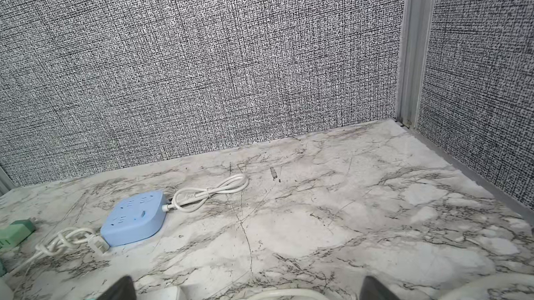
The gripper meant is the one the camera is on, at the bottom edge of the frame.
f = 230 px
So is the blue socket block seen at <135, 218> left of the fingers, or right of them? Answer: left
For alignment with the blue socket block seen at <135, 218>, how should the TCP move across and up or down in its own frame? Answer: 203 mm to the left, 169 mm down
